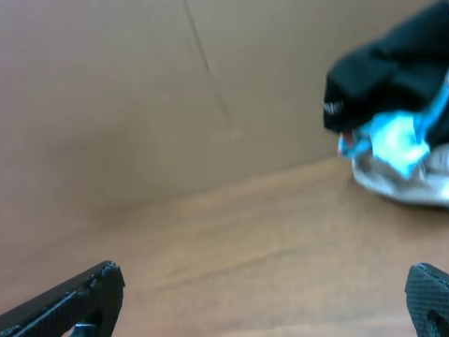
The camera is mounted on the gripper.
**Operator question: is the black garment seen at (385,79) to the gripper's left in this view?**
no

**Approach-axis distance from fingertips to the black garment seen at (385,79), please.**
approximately 0.300 metres

